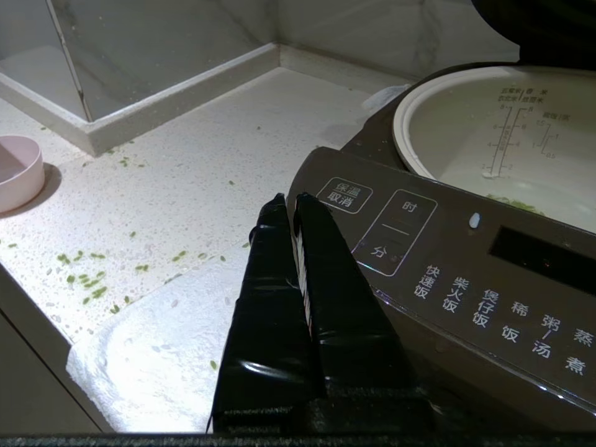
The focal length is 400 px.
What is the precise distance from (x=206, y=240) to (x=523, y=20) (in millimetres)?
353

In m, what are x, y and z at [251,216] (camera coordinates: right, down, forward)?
(-0.054, -0.007, 0.466)

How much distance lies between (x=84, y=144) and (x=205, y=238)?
26.1 cm

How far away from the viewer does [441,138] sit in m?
0.369

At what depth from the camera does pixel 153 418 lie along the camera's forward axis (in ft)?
0.965

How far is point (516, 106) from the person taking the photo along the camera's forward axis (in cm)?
37.4

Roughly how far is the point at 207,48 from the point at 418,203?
583 millimetres

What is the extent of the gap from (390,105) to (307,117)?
0.334 meters

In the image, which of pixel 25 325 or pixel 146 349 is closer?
pixel 146 349

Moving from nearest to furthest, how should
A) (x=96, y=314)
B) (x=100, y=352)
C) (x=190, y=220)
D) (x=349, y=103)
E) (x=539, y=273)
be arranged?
1. (x=539, y=273)
2. (x=100, y=352)
3. (x=96, y=314)
4. (x=190, y=220)
5. (x=349, y=103)

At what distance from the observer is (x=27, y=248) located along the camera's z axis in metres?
0.421

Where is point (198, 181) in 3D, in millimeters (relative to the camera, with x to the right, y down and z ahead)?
(-128, -53, 515)

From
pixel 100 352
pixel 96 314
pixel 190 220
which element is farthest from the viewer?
pixel 190 220

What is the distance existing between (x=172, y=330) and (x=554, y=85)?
38.7 cm

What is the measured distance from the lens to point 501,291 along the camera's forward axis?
5.90 inches

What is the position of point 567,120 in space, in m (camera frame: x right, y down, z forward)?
(0.235, -0.090, 0.372)

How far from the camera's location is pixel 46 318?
0.362 metres

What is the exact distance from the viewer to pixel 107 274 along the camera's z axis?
398 mm

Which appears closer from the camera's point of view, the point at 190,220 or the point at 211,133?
the point at 190,220

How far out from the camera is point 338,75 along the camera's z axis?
0.725 metres

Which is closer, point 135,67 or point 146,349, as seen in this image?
point 146,349

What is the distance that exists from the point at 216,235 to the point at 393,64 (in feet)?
1.416

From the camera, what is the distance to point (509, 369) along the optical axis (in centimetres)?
13.2
